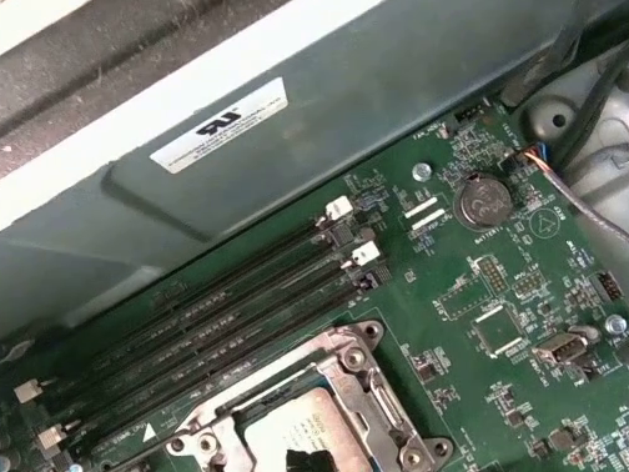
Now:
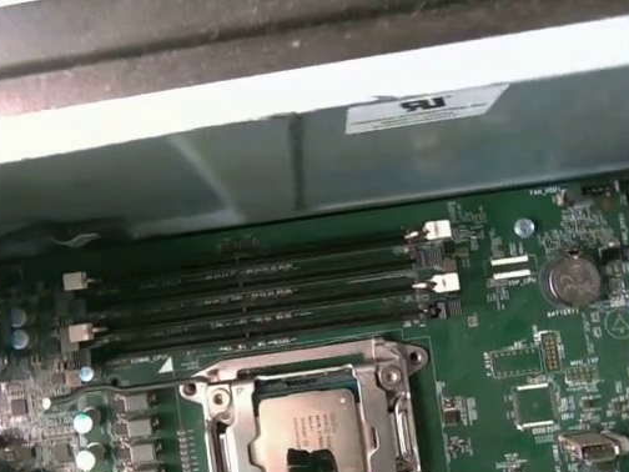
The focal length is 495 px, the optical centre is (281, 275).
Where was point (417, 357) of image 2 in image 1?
[373, 330]
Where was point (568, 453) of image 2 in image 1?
[546, 362]
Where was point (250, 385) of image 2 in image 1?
[229, 419]
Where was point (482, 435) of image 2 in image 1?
[462, 377]
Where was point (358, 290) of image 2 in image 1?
[294, 291]
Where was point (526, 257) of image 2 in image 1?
[434, 198]
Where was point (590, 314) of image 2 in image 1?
[514, 225]
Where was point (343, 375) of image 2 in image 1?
[311, 375]
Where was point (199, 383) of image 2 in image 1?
[183, 437]
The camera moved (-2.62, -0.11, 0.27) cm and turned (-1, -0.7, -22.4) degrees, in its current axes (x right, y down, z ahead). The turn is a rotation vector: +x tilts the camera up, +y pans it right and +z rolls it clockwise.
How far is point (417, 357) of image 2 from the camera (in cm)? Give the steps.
In image 1: (373, 330)
Lens distortion: small
Corrected for the turn = (373, 330) rotated by (1, 0.7, 22.4) degrees = (353, 354)
Shift in x = 353 - 417 = -64 px
Pixels from centre = 353 - 281 = 72 px
Depth = (focal length * move right - pixels from centre * move ahead) / shift = (495 * (-2.62) - 72 * 0.27) / (-64) = (-1296.9 - 19.44) / (-64) = -1316.34 / (-64) = 20.6 cm
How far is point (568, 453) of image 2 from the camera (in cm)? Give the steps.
In image 1: (546, 362)
Lens distortion: small
Corrected for the turn = (546, 362) rotated by (1, 0.7, 22.4) degrees = (501, 449)
Shift in x = 501 - 568 = -67 px
Pixels from centre = 501 - 281 = 220 px
Depth = (focal length * move right - pixels from centre * move ahead) / shift = (495 * (-2.62) - 220 * 0.27) / (-67) = (-1296.9 - 59.4) / (-67) = -1356.3 / (-67) = 20.2 cm
